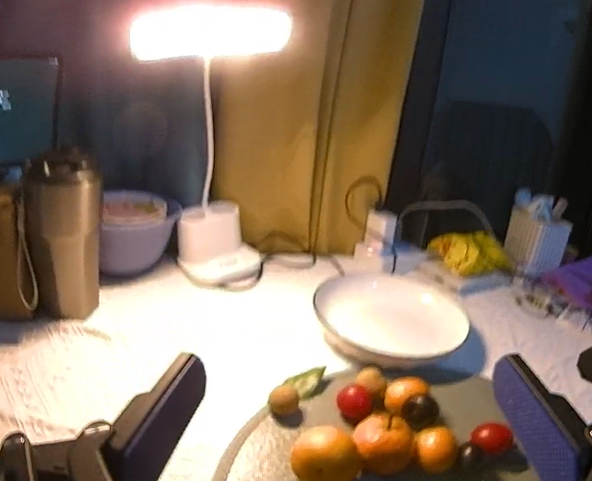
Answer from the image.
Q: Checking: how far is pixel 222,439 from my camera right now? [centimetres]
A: The camera is 21.5 cm from pixel 222,439.
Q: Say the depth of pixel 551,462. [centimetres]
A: Its depth is about 5.5 cm.
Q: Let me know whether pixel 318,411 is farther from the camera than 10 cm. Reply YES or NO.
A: YES
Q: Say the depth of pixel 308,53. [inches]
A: Roughly 15.7 in.
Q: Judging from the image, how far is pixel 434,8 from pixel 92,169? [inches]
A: The distance is about 23.0 in.
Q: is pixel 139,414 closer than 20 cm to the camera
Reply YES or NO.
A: YES
